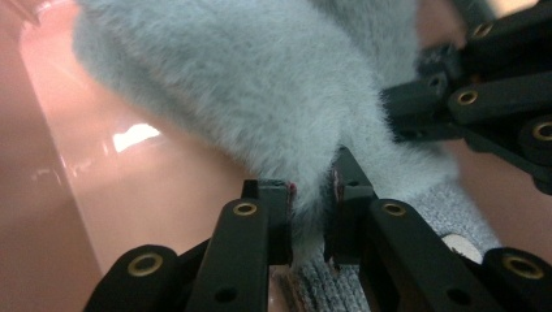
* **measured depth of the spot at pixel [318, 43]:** 0.102 m
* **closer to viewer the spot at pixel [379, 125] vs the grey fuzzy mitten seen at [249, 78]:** the grey fuzzy mitten seen at [249, 78]
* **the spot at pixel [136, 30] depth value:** 0.090 m
